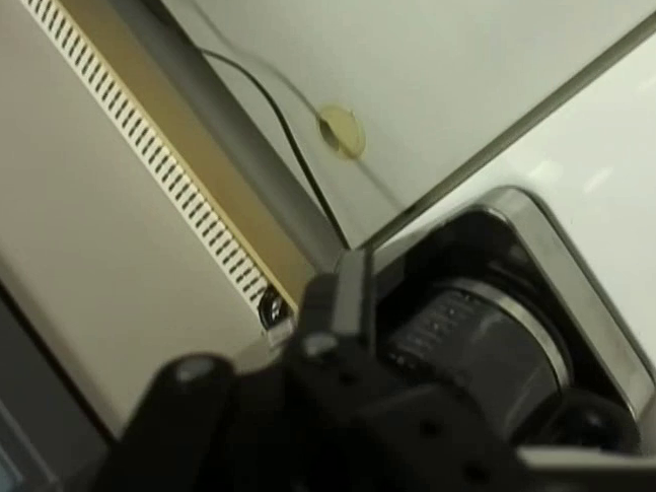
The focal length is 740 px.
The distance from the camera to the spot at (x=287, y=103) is 886 mm.
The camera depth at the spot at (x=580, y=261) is 634 mm.
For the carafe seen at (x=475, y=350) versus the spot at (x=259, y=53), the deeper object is the spot at (x=259, y=53).
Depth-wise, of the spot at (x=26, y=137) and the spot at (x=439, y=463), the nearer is the spot at (x=439, y=463).
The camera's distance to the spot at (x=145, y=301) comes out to 762 mm.
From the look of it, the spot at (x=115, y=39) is 797 mm from the camera.
